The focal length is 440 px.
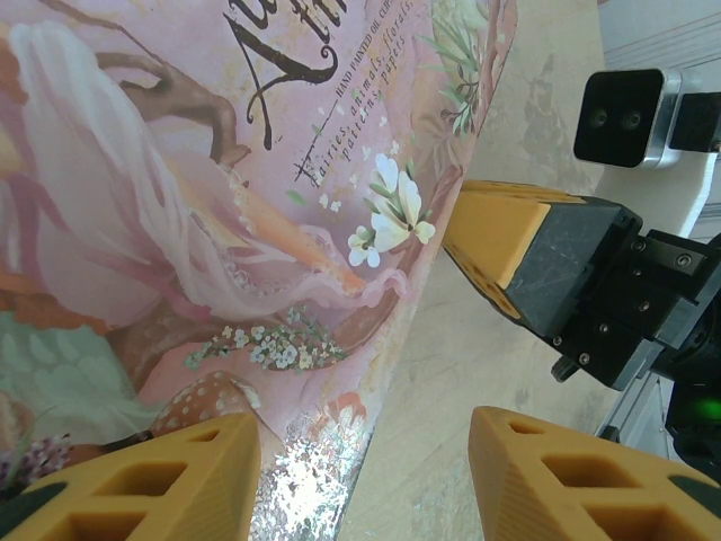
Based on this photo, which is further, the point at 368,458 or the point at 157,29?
the point at 368,458

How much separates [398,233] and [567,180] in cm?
36.6

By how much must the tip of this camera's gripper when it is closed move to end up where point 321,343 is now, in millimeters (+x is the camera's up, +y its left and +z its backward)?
(15, 10, -20)

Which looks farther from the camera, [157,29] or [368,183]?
[368,183]

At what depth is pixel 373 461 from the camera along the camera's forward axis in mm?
244

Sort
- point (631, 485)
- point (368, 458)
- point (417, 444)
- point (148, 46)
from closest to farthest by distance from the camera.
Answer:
point (631, 485) < point (148, 46) < point (368, 458) < point (417, 444)

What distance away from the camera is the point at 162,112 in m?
0.085

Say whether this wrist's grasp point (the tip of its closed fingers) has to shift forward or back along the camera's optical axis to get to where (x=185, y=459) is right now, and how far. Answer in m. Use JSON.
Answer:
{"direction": "back", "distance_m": 0.023}

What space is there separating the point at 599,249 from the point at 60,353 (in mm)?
192

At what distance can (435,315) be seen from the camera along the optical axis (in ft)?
0.934

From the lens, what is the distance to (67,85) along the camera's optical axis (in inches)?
2.99

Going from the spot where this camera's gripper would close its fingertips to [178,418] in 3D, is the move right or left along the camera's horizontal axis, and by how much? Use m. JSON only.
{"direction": "left", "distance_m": 0.036}

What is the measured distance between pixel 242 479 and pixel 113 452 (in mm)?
24

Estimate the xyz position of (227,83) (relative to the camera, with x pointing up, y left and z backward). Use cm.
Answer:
(4.1, 2.9, -9.7)

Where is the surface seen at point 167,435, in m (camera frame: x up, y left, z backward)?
(-0.031, 0.034, -0.079)

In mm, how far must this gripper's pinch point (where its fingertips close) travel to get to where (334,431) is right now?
23

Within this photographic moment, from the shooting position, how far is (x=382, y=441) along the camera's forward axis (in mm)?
250

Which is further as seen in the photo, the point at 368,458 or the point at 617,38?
the point at 617,38

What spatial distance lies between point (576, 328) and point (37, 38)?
19.8cm

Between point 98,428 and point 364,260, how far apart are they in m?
0.074

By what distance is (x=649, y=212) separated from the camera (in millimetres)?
196

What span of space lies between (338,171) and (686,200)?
6.40 inches

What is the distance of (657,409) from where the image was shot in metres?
0.644

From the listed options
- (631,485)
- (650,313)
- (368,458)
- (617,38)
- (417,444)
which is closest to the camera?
(631,485)

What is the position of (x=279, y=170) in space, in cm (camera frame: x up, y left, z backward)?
(2.3, 1.8, -10.4)

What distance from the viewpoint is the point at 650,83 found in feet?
0.596

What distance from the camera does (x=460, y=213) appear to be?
17.2 centimetres
